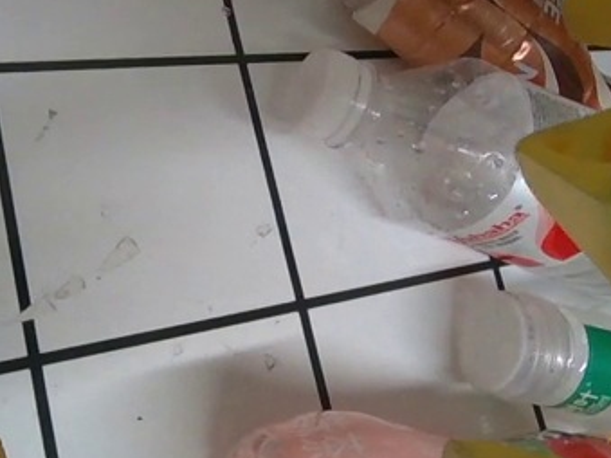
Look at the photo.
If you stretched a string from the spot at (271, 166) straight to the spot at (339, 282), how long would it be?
2.0 inches
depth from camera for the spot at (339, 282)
11.1 inches
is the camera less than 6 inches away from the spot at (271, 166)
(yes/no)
no
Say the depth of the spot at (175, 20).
10.7 inches
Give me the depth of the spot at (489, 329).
11.0 inches
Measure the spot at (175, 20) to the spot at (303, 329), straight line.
5.0 inches
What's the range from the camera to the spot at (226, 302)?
10.0 inches
